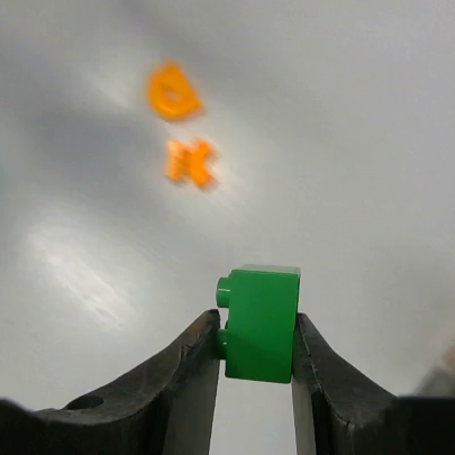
Question: Need the green blocky plastic brick @ (260, 294)'s length. (Unit: centimetres)
Answer: Roughly 3.2 cm.

Question: Can you estimate how wide the green blocky plastic brick @ (260, 294) actually is? (Unit: centimetres)
Answer: Roughly 1.9 cm.

Question: Can you tell how far the green blocky plastic brick @ (260, 294) is from the camera? (Unit: centimetres)
Answer: Roughly 12.5 cm.

